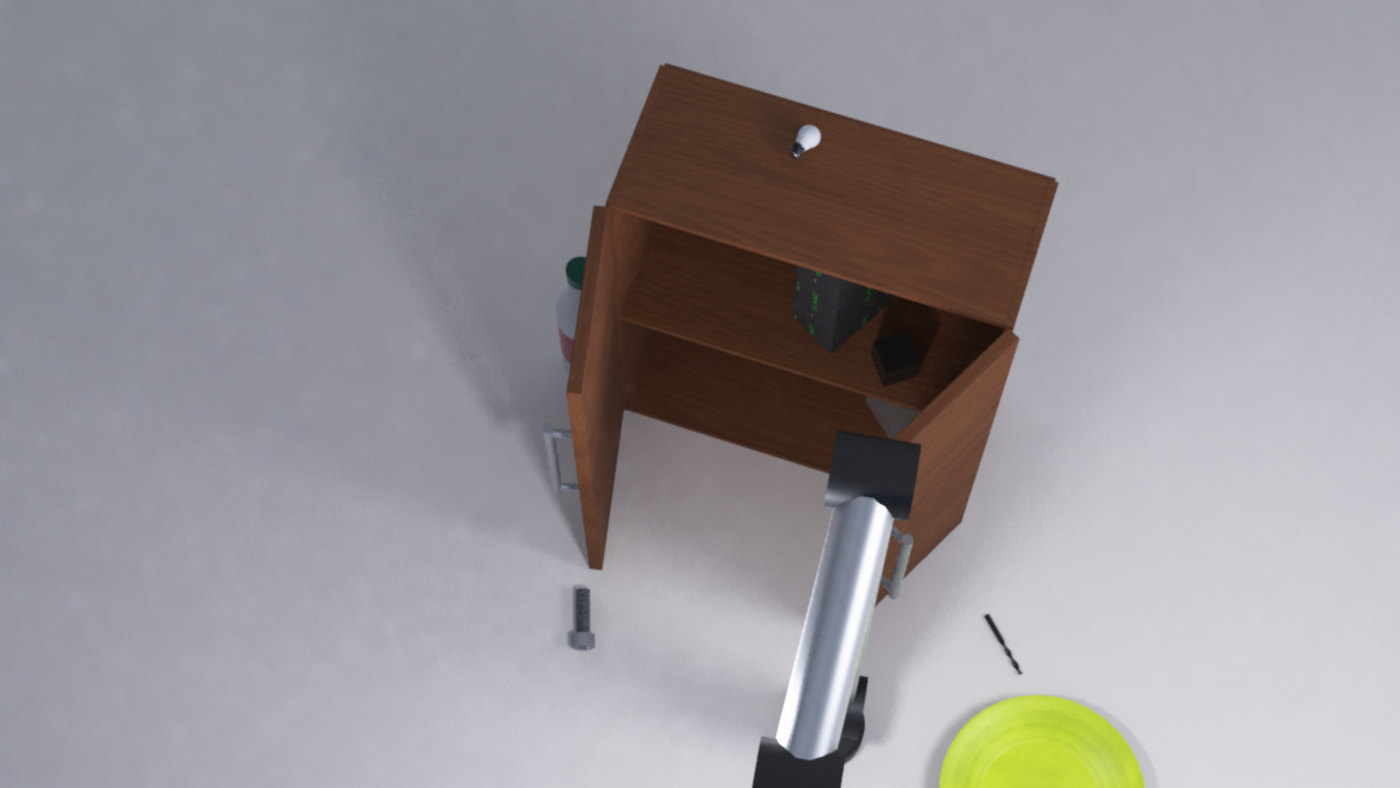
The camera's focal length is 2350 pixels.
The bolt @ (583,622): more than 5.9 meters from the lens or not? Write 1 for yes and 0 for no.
0

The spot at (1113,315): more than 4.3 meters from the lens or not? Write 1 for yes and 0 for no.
0

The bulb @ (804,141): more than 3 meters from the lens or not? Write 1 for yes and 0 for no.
0

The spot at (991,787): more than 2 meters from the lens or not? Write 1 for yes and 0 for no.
1

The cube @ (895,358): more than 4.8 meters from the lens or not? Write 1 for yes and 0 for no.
0

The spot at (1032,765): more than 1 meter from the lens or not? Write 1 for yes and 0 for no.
1

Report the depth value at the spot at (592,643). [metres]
around 2.47 meters

